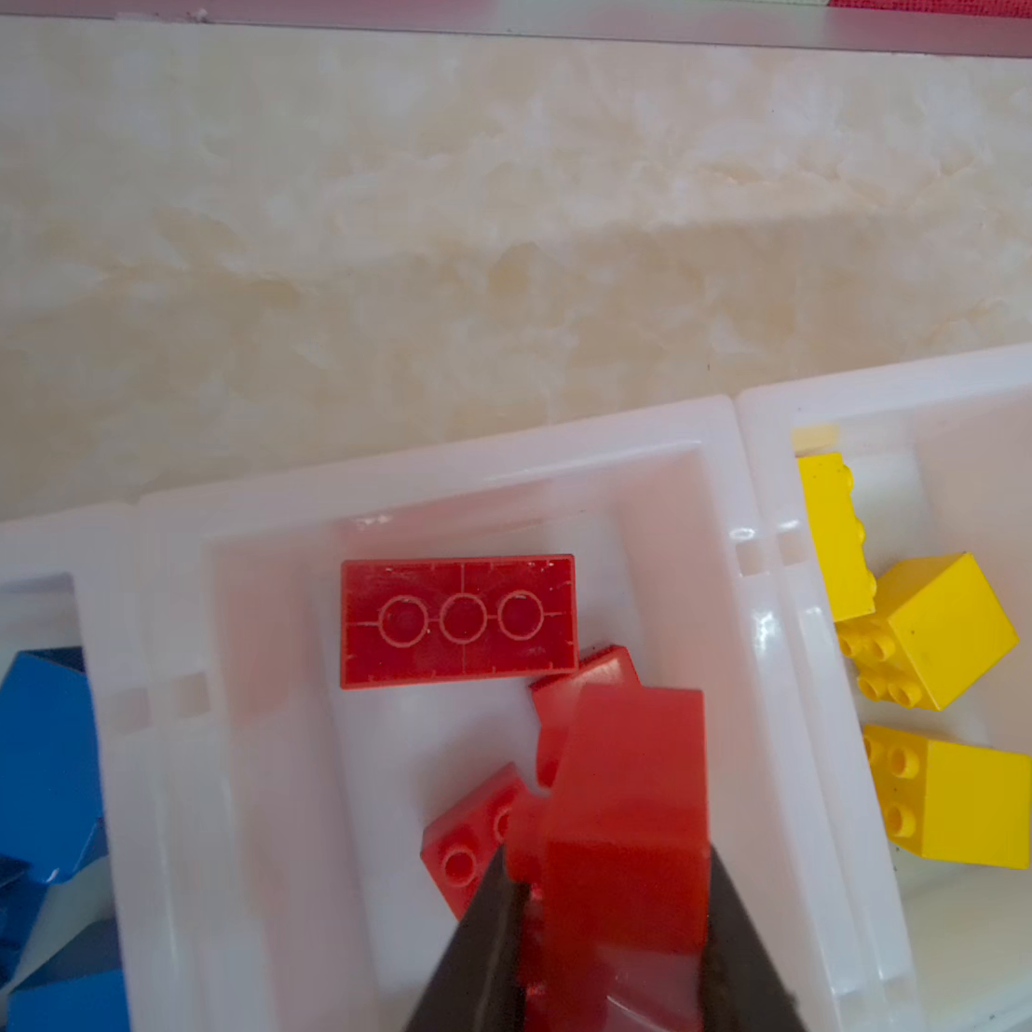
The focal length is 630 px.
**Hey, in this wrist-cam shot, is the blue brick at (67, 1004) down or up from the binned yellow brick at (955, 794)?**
down

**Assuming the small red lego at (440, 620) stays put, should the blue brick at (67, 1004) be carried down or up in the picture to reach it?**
up

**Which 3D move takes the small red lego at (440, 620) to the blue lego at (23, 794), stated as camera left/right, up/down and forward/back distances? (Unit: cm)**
left 9 / down 3 / back 3

